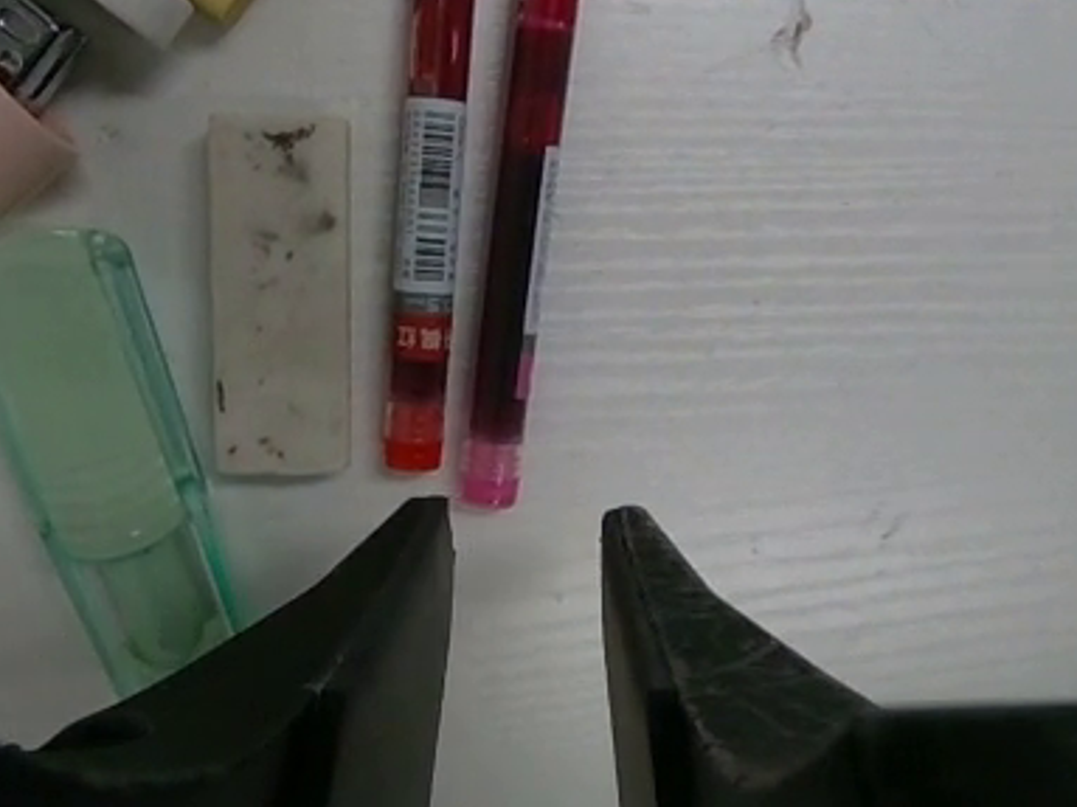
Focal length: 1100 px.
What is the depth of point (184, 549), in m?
0.169
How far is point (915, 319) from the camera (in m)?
0.193
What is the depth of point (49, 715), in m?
0.178
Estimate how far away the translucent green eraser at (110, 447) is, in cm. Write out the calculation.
Actual size ≈ 2.5 cm
Edge pixels: (19, 486), (182, 417)
Apparent size = sqrt((182 - 19)^2 + (486 - 417)^2) = 177 px
Distance from the camera = focal length * actual size / apparent size = 1100 * 2.5 / 177 = 15.5 cm
